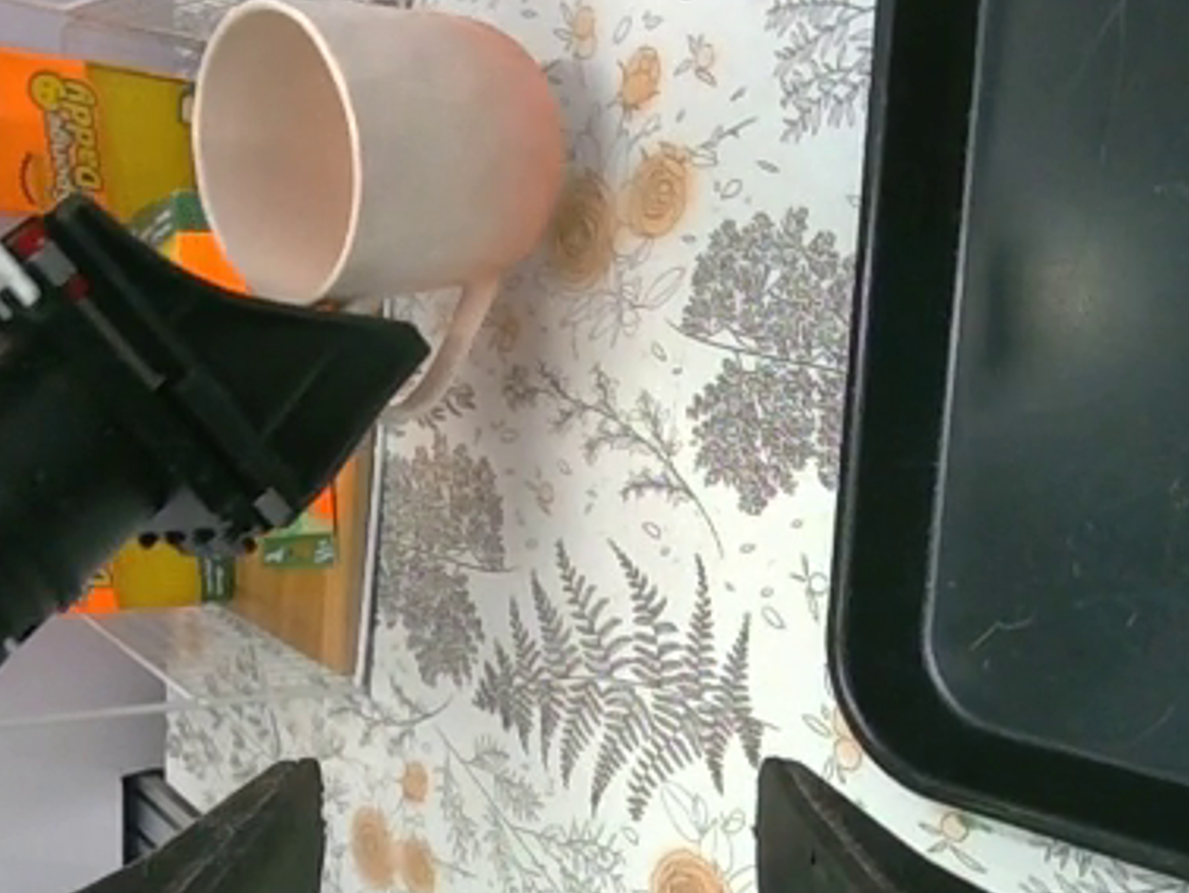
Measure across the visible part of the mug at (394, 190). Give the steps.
Real size ≈ 11.5 cm
Opposite edges: (198, 69), (514, 264)
Apparent size = √((514 − 198)² + (264 − 69)²) = 371 px
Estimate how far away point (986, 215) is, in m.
0.31
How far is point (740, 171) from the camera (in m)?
0.38
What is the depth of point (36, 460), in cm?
30.5
